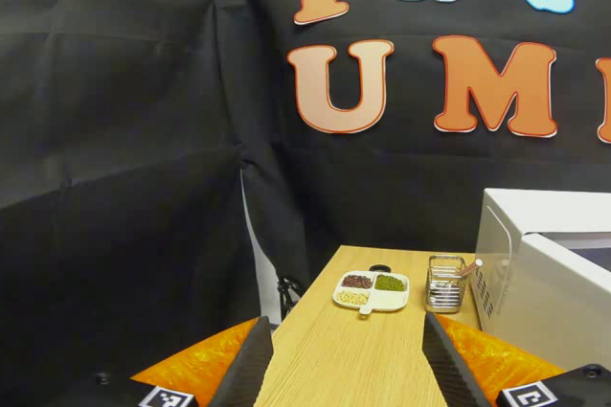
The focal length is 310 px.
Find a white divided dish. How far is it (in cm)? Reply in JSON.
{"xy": [385, 300], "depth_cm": 59.8}
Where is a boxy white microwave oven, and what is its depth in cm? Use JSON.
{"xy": [590, 307], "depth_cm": 21.3}
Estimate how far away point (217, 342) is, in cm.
11.4
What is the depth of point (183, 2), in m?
0.759
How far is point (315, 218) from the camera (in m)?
1.108
